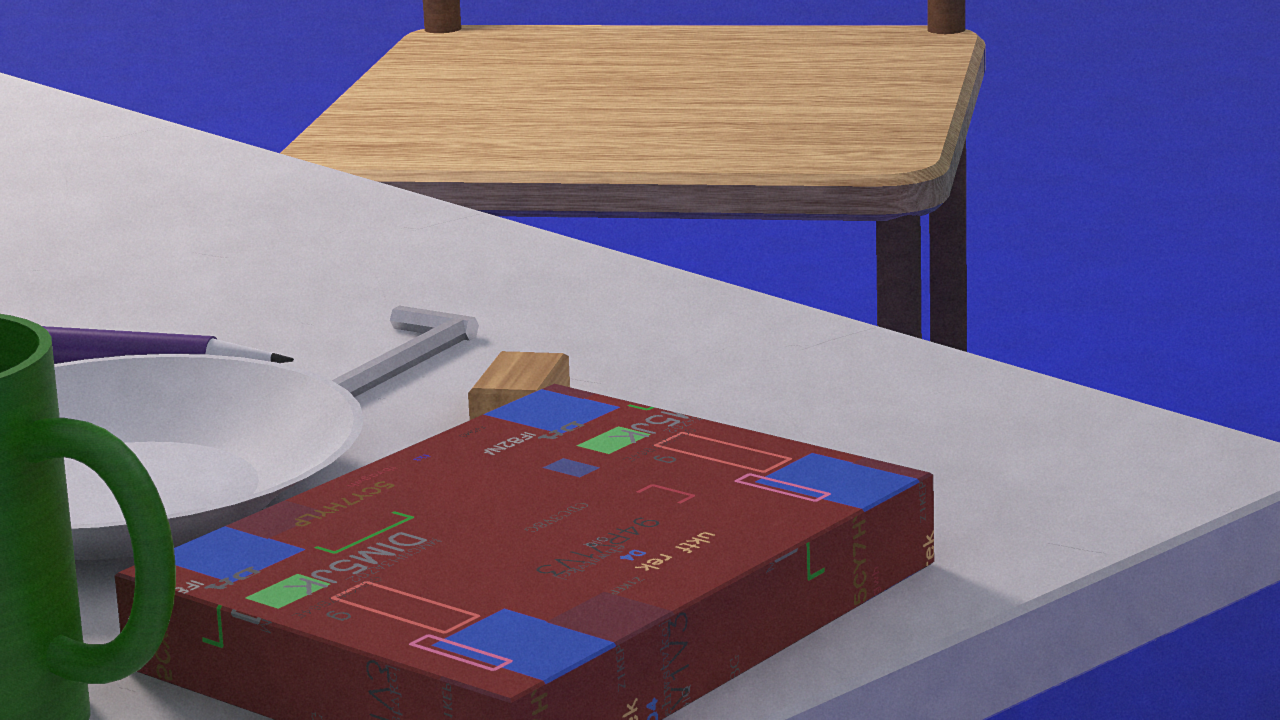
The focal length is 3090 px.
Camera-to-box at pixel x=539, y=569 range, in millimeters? 816
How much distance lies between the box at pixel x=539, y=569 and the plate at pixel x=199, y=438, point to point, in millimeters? 209
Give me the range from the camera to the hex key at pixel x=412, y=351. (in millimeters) 1060
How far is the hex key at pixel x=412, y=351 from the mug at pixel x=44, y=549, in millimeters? 300
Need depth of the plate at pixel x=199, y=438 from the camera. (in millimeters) 988
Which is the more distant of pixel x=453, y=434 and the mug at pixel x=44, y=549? pixel x=453, y=434
